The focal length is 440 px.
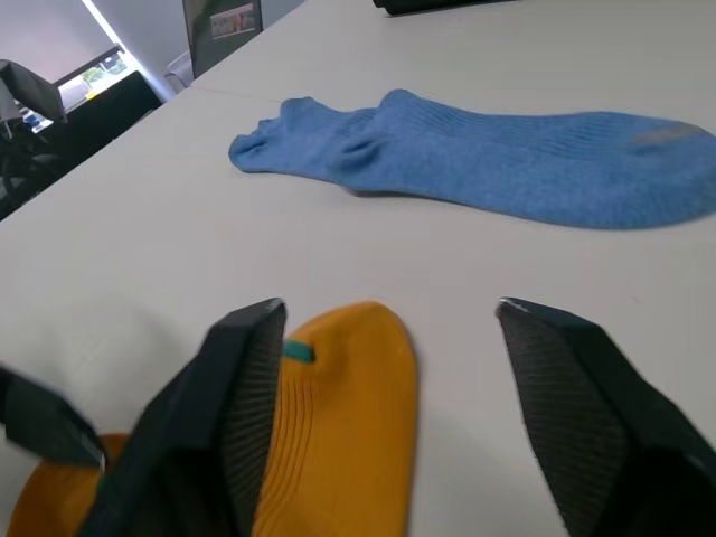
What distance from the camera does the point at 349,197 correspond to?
0.912ft

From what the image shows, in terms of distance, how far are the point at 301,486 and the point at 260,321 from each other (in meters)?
0.102

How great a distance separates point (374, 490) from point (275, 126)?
12.35 inches

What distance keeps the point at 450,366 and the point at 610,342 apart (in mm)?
104

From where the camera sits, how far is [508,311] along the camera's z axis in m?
0.098

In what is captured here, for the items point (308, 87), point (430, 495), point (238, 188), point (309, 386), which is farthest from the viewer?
point (308, 87)

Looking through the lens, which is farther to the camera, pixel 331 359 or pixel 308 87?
pixel 308 87

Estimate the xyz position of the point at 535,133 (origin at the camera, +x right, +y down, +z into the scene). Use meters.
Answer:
(0.097, -0.073, 0.236)

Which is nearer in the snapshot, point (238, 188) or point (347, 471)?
point (347, 471)

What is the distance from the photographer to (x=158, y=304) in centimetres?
28.0

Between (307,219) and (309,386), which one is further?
(307,219)

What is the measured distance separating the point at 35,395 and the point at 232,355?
155 millimetres

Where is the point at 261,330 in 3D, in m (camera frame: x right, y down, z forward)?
(-0.018, 0.012, 0.081)

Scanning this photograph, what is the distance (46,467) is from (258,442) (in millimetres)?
189

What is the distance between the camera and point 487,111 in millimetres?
283

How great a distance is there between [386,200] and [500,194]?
2.67 inches

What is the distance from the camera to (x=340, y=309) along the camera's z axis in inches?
7.90

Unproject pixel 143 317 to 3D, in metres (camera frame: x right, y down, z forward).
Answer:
(-0.136, 0.031, 0.278)

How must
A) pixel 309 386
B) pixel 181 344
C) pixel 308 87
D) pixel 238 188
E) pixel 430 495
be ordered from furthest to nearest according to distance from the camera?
pixel 308 87 → pixel 238 188 → pixel 181 344 → pixel 309 386 → pixel 430 495

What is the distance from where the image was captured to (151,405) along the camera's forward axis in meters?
0.066

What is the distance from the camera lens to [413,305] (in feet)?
0.660

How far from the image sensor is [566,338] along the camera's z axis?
74 millimetres

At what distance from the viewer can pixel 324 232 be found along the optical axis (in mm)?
263
